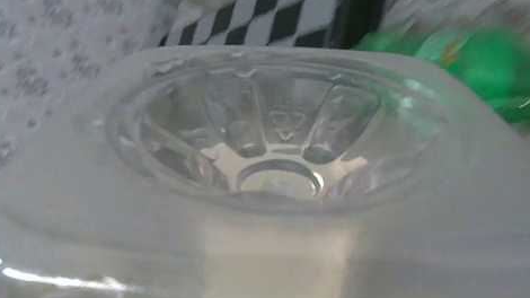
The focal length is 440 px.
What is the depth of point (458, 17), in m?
0.320
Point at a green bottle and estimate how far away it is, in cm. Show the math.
Pixel: (528, 87)
Endpoints: (478, 95), (498, 29)
Size in the image = sqrt((498 - 478)^2 + (95 - 29)^2) = 69 px
Actual size: about 3.7 cm
Distance from the camera = focal length * actual size / size in the image = 440 * 3.7 / 69 = 23.6 cm
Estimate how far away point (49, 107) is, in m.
0.665
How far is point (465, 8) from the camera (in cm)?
31.8
